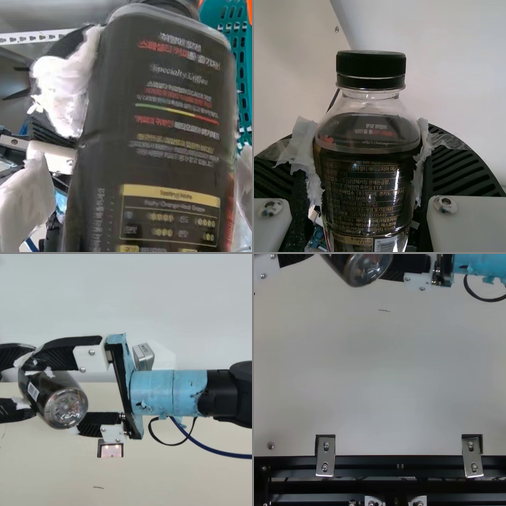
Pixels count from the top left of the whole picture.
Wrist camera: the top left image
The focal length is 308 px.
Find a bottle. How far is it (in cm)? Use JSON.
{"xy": [150, 173], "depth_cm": 8.7}
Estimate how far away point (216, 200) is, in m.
0.09
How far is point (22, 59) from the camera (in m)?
1.38
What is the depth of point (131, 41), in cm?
9.4
